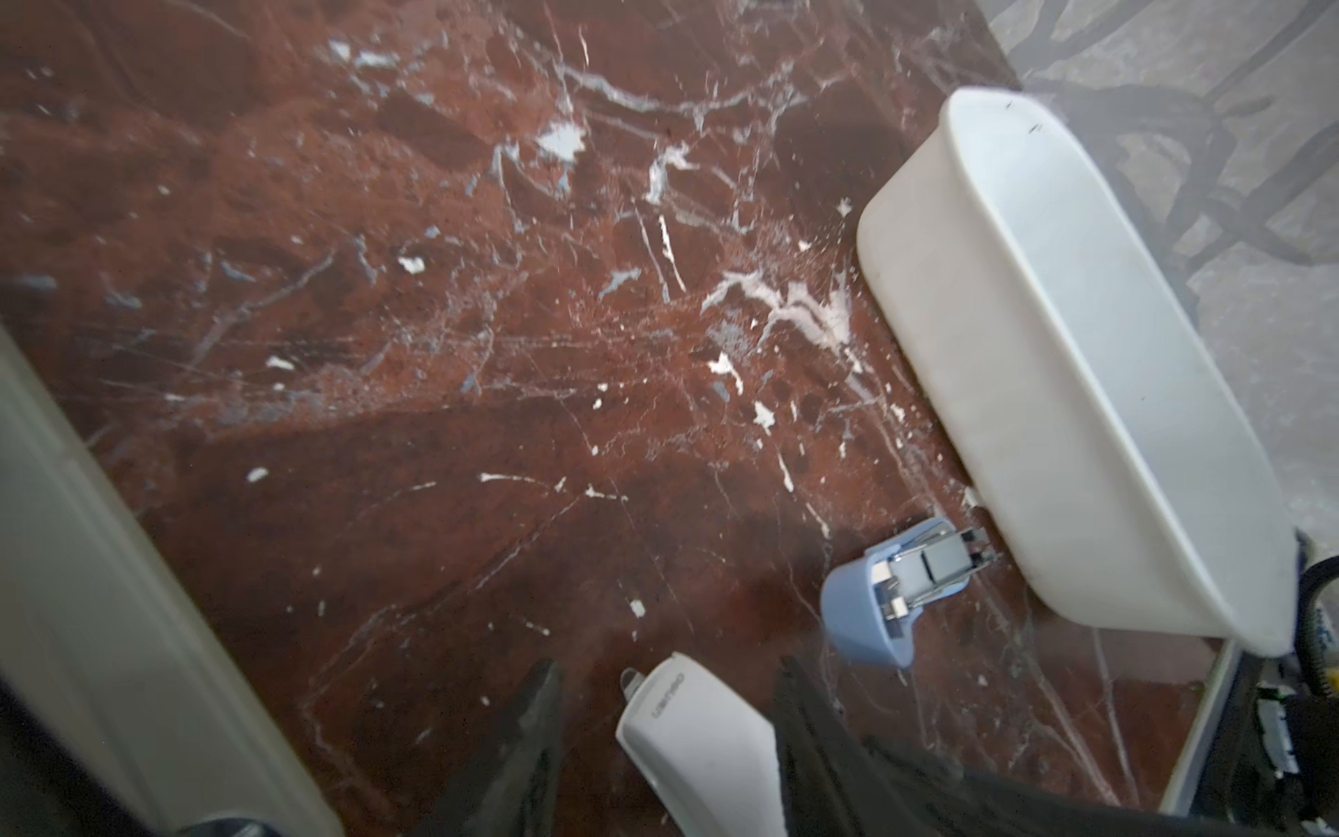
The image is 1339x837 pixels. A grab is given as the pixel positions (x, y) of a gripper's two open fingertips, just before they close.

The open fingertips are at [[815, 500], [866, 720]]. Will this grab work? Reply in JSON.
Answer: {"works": true}

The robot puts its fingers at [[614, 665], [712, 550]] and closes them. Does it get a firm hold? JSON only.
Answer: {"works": false, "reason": "misses"}

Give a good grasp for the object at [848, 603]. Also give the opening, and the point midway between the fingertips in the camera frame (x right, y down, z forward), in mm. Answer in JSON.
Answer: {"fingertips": [[782, 556], [858, 670]], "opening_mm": 41, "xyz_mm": [49, 59, 149]}

